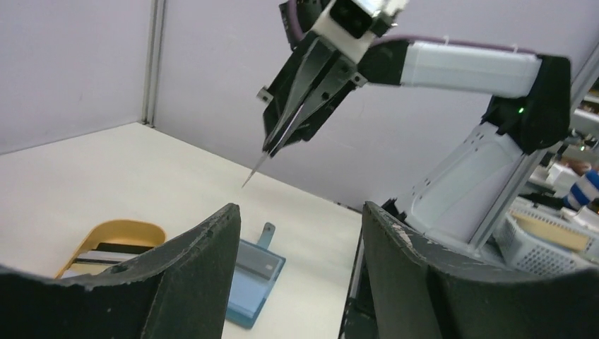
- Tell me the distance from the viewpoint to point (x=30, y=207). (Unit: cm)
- 48.3 cm
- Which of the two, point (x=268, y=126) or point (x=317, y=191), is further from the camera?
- Point (x=317, y=191)
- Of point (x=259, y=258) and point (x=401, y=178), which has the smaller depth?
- Point (x=259, y=258)
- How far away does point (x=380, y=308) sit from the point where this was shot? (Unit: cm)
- 11.2 cm
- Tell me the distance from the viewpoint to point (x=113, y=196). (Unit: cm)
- 56.3 cm
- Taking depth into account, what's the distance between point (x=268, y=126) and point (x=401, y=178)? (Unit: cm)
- 59.8 cm
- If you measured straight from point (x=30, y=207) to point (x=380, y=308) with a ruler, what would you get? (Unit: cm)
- 59.6 cm
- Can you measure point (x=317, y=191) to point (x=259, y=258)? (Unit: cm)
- 39.7 cm
